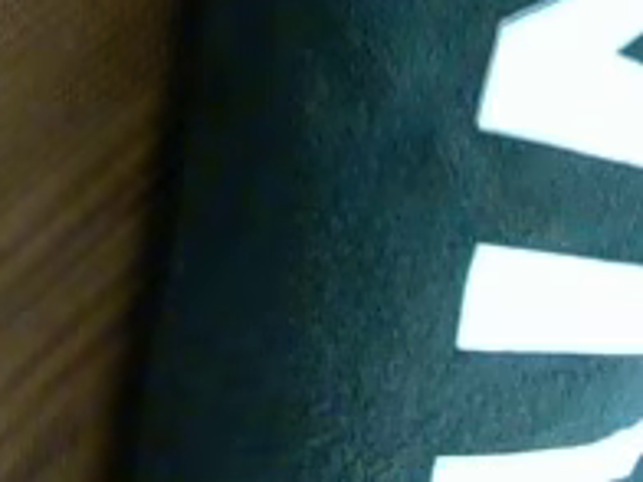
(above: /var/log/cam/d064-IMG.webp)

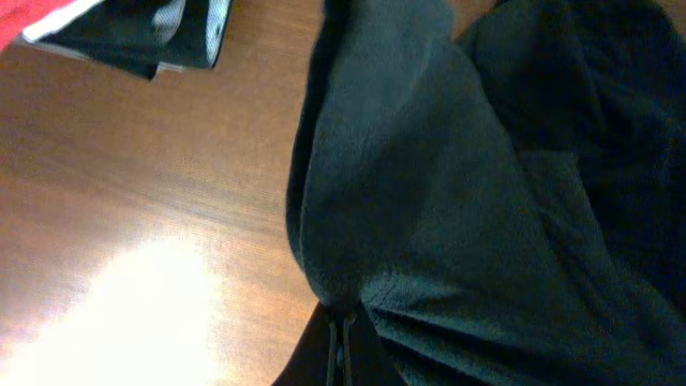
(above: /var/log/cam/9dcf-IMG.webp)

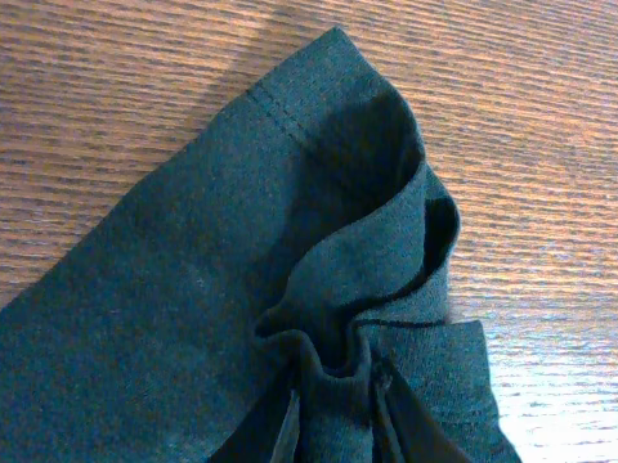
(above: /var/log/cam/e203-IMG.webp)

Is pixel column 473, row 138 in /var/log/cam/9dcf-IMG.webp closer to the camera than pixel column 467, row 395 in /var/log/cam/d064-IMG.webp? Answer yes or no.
no

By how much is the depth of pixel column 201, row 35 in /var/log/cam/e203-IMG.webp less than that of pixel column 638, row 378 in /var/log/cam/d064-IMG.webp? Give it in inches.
3.7

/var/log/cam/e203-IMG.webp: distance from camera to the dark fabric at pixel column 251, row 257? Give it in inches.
3.9

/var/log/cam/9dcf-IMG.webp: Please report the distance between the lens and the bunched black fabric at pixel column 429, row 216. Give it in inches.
10.5

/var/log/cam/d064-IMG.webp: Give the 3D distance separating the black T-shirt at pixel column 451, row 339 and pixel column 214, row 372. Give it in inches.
1.3

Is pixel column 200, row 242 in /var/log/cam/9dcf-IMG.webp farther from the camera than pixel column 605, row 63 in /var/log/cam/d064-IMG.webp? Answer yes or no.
yes

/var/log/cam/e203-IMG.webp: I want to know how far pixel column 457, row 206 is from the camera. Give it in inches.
4.4

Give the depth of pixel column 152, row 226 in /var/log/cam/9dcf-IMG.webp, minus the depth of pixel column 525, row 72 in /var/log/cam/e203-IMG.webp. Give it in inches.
9.3

